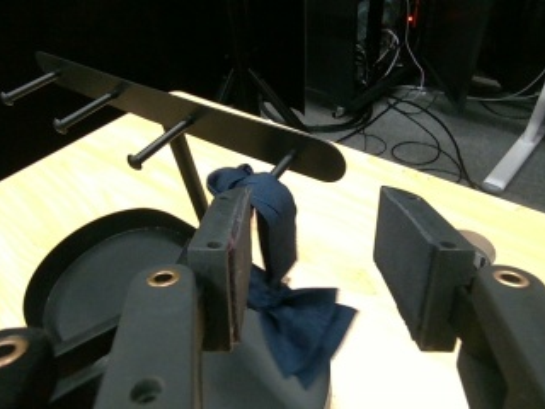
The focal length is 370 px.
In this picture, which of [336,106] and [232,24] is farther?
[336,106]

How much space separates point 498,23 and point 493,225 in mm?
1666

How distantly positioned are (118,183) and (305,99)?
4.972ft

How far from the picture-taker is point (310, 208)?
40.1 centimetres

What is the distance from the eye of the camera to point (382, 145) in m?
1.534

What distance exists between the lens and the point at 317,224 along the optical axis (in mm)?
383

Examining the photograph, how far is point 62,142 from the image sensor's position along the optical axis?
2.895ft

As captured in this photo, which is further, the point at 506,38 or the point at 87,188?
the point at 506,38

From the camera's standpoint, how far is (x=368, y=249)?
1.145 ft

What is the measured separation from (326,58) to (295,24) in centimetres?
18.5

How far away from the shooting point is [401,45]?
1.680m

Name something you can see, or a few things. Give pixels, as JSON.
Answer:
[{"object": "dark blue bow tie", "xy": [281, 273]}]

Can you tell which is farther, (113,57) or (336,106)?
(336,106)

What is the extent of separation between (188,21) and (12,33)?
54.4 cm

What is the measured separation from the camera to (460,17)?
1330 mm

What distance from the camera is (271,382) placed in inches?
10.57

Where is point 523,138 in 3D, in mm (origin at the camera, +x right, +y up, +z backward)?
(961, 250, -1375)

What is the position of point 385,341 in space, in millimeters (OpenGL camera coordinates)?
(88, -106, -282)
